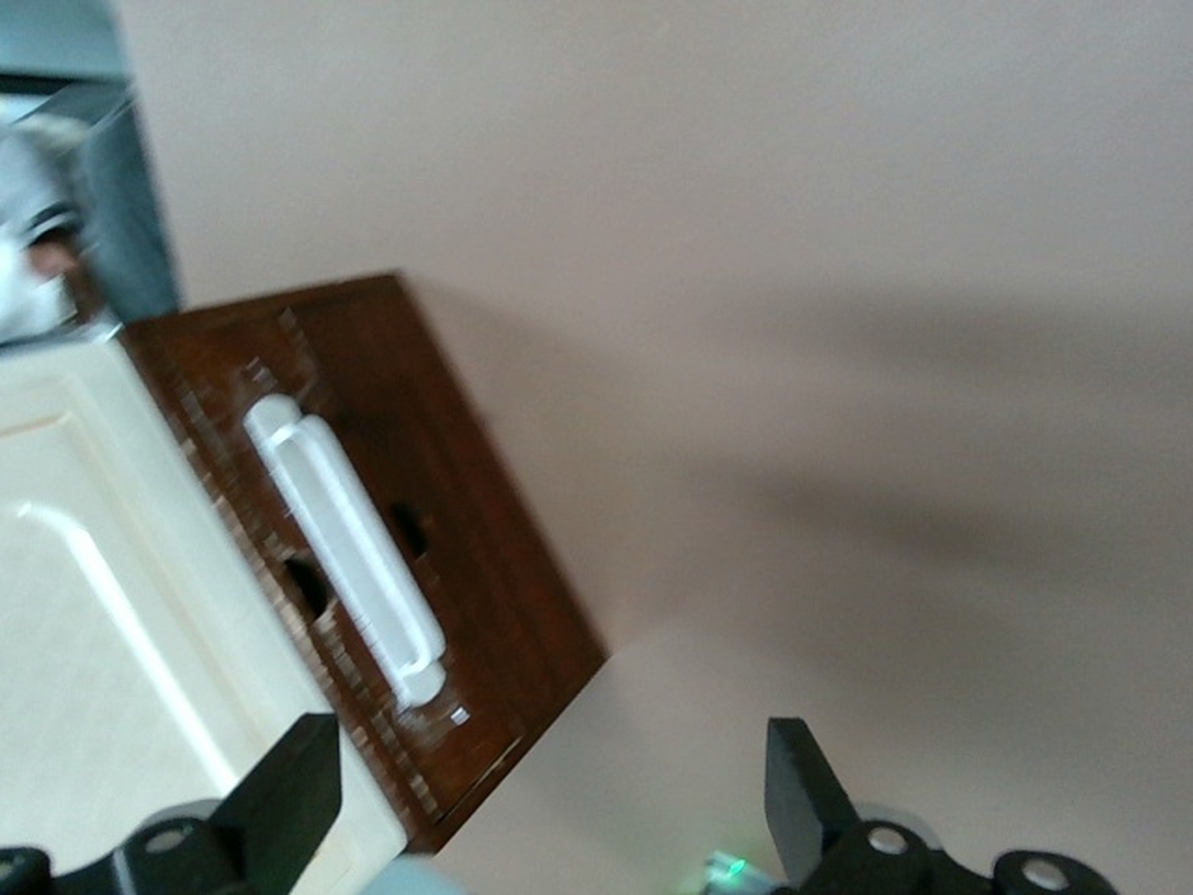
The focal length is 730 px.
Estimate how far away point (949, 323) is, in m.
0.371
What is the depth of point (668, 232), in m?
0.430
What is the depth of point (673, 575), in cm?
53.3
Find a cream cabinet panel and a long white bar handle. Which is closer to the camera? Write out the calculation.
Cream cabinet panel: at (94, 618), depth: about 34.6 cm
Long white bar handle: at (345, 549), depth: about 43.0 cm
Comparison: 34.6 < 43.0
Answer: cream cabinet panel
